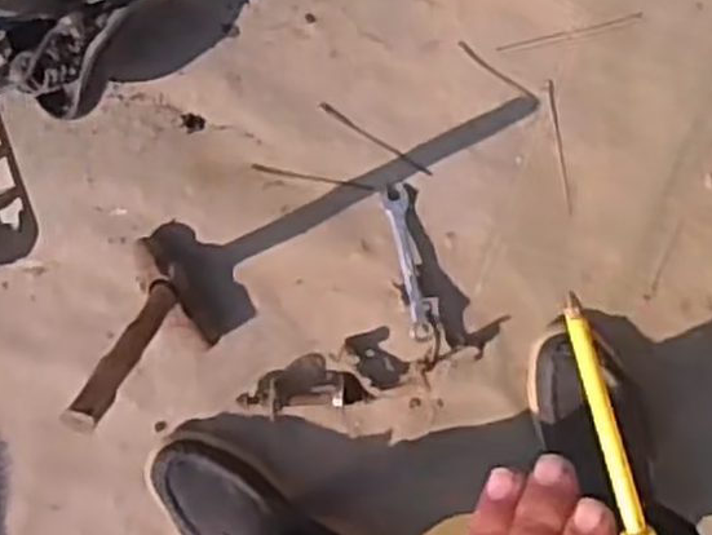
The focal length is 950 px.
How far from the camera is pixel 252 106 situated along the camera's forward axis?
0.922 m

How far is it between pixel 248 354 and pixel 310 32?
0.325 m

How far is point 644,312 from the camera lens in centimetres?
95.4

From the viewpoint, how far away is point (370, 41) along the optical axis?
0.908 metres

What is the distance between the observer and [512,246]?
3.119 ft

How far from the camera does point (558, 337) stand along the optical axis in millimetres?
945

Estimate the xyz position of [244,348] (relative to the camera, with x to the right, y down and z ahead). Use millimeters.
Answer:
(-109, 76, 974)

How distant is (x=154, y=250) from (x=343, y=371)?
22.1 centimetres

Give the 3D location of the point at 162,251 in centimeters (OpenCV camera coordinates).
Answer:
(-18.5, -1.9, 93.0)

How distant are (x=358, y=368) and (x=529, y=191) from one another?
244 millimetres

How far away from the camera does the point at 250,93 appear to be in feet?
3.015

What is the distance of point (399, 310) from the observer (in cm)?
94.6

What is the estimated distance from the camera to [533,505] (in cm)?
35.7

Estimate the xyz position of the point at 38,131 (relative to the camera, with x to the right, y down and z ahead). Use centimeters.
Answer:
(-30.7, -13.4, 92.6)

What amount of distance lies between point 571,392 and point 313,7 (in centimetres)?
44.4

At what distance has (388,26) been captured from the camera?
0.906 m
